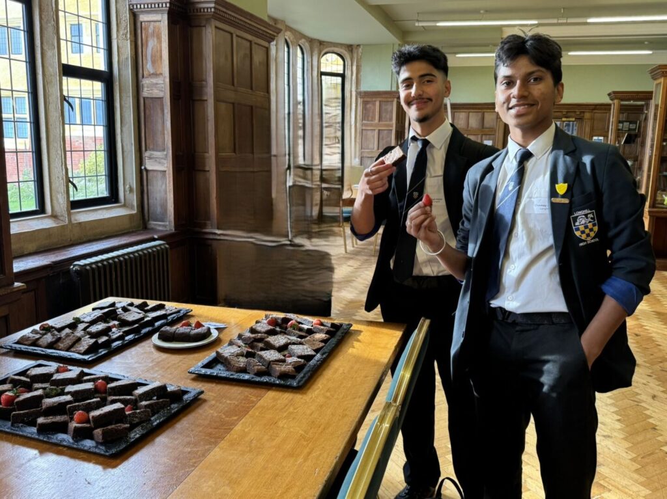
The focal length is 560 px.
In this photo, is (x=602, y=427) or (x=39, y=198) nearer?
(x=602, y=427)

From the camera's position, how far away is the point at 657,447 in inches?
119

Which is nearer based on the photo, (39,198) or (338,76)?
(39,198)

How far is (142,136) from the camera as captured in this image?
496 centimetres

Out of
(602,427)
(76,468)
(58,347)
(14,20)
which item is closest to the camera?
(76,468)

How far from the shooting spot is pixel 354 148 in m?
12.9

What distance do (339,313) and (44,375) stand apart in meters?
4.20

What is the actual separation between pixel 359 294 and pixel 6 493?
5.49m

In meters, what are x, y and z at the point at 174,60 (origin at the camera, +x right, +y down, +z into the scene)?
(-1.37, -1.62, 4.84)

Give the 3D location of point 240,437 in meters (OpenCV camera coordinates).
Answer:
(-0.23, 0.46, 1.38)

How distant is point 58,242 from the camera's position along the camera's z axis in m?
4.15

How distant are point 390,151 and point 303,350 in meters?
0.86

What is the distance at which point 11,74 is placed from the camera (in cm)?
385

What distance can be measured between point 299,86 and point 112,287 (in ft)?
27.9

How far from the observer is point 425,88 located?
2.13 metres

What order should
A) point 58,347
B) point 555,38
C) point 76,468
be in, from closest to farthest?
point 76,468
point 58,347
point 555,38

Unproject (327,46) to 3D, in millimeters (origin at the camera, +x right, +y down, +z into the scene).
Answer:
(-122, -4465, 12359)

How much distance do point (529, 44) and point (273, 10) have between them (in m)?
8.73

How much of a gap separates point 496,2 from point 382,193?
30.4ft

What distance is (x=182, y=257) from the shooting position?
5184 mm

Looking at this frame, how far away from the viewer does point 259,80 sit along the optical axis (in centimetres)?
590

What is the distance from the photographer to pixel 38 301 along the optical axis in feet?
11.8

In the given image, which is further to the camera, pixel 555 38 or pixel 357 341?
pixel 555 38
